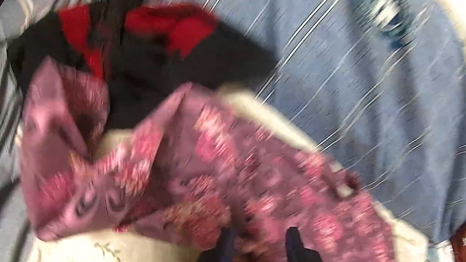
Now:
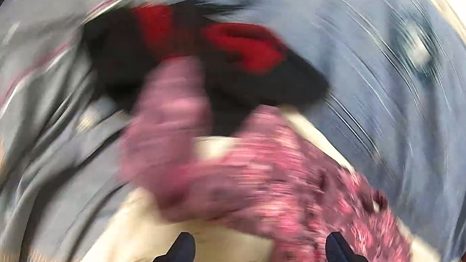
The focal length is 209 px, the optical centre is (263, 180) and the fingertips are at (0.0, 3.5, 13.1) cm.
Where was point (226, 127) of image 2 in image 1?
[138, 120]
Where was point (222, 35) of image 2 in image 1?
[145, 20]
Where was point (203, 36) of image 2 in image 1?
[126, 26]
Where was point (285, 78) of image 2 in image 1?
[215, 53]
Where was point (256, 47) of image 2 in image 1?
[180, 24]
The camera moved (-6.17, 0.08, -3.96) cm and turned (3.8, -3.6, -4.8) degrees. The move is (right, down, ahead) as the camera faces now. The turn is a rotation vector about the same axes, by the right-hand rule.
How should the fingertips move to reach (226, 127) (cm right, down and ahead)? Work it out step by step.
In image 1: (138, 120)
Lens distortion: too large to triangulate
Depth by eye ≈ 23.3 cm
Right of the camera ≈ -4.2 cm
Down from the camera ≈ -6.1 cm
Offset = (right, down, depth) − fingertips = (-4.2, -6.1, 23.3) − (0.0, 3.5, 13.1) = (-4.2, -9.6, 10.2) cm
Between the fingers? no
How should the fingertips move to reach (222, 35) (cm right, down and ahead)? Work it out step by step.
In image 1: (145, 20)
Lens distortion: too large to triangulate
Depth by eye ≈ 22.3 cm
Right of the camera ≈ -5.4 cm
Down from the camera ≈ -19.1 cm
Offset = (right, down, depth) − fingertips = (-5.4, -19.1, 22.3) − (0.0, 3.5, 13.1) = (-5.4, -22.6, 9.2) cm
Between the fingers? no
